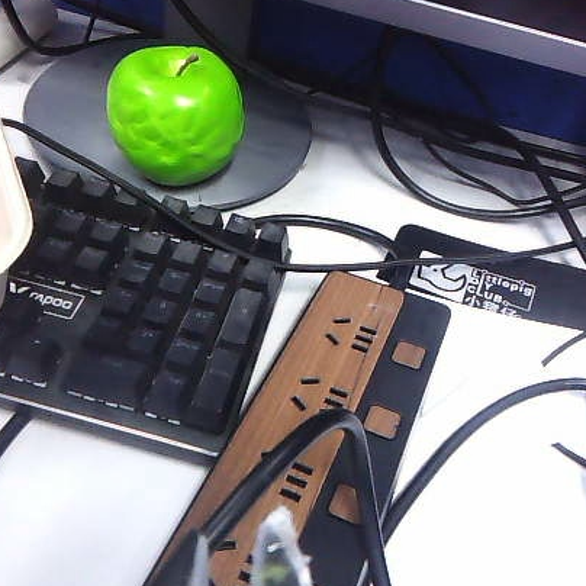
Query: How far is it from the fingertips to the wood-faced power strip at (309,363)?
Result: Something like 217mm.
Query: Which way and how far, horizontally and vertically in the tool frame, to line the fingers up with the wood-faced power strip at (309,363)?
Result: It's 13mm right and 116mm down in the gripper's frame.
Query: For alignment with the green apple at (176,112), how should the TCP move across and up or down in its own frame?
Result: To center the green apple at (176,112) on the tool axis, the gripper moves 61mm left and 30mm down.
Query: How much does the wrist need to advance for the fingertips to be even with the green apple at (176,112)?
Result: That'd be 293mm.
